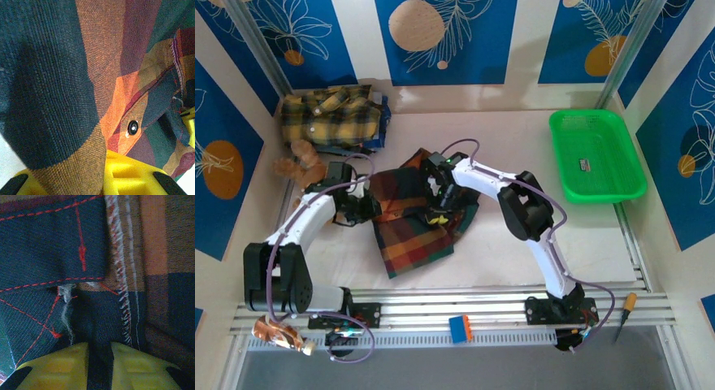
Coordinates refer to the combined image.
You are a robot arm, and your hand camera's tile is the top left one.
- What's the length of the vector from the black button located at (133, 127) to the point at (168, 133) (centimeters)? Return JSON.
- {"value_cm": 8.6}
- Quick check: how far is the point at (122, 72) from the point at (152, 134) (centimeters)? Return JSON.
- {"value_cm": 9.2}
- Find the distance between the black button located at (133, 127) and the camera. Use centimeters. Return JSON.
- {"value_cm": 13.7}
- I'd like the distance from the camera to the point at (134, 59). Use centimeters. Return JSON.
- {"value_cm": 12.7}
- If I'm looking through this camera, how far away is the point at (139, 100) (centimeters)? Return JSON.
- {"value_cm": 14.5}
